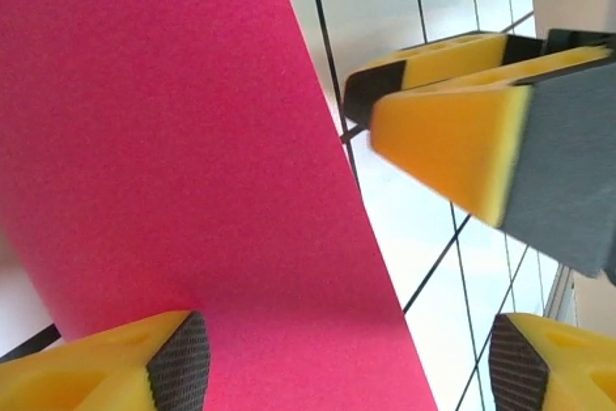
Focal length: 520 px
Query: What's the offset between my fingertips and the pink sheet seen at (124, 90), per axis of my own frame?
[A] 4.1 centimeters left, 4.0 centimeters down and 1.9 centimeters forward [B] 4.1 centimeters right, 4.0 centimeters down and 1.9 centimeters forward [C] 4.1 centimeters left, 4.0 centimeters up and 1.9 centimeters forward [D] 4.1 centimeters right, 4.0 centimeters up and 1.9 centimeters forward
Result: C
